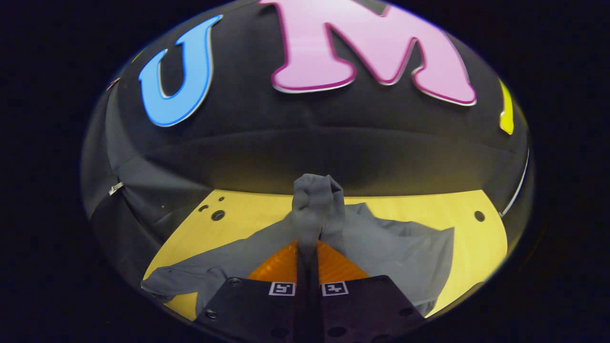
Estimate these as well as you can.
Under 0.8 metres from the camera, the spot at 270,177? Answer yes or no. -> yes
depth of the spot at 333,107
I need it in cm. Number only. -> 21.8
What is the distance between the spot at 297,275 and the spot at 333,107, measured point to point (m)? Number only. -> 0.246
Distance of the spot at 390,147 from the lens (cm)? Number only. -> 26.0
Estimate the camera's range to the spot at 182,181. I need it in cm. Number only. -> 45.2
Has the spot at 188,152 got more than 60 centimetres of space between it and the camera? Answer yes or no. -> no
